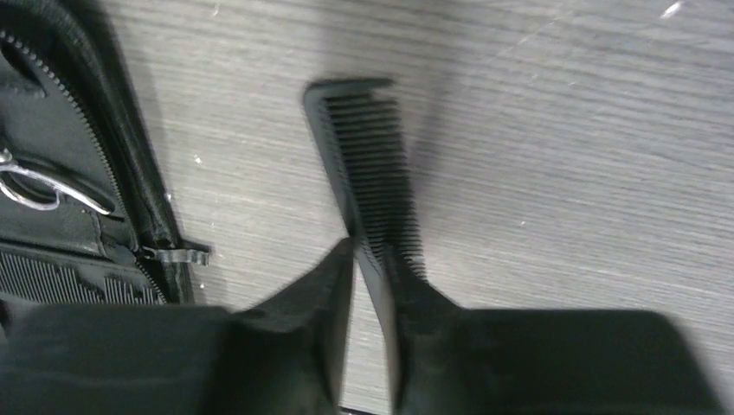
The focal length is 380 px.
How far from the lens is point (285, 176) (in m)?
0.138

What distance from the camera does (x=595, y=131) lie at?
11.0cm

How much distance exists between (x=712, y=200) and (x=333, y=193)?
0.126 meters

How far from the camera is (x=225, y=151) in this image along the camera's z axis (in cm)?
13.4

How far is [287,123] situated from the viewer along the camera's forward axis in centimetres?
12.3

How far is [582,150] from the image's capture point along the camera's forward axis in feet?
0.375

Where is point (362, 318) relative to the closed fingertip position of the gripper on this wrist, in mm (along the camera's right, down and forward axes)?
(-1, 40, 46)

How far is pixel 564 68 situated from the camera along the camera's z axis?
9.9 cm

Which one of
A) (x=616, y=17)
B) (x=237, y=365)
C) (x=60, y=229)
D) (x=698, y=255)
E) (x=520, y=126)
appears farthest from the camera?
(x=60, y=229)

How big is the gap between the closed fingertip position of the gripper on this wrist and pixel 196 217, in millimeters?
74

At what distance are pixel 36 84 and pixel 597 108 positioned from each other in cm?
16.8

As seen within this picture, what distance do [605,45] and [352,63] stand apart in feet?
0.216

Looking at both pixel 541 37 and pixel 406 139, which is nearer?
pixel 541 37

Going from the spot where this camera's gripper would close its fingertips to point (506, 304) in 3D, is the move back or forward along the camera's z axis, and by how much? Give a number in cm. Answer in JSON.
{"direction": "forward", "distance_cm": 2.1}

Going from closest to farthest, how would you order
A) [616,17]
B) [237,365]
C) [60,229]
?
[237,365] → [616,17] → [60,229]

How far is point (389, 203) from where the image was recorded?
13.8cm

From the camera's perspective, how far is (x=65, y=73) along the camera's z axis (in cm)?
11.1

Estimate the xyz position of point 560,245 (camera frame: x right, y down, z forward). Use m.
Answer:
(0.073, 0.014, 0.142)

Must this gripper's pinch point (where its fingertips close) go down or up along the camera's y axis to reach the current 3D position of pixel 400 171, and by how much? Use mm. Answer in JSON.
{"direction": "up", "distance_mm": 30}

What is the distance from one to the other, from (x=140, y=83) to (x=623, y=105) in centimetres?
14.7

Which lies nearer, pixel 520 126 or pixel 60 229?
pixel 520 126

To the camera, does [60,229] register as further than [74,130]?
Yes

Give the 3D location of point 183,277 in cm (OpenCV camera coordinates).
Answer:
(-9.2, 3.4, 18.3)

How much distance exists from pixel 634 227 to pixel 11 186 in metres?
0.236

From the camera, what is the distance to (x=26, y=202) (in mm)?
149

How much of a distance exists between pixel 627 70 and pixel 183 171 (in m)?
0.148

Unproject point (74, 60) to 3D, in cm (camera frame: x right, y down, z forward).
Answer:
(-8.6, -4.3, 10.8)
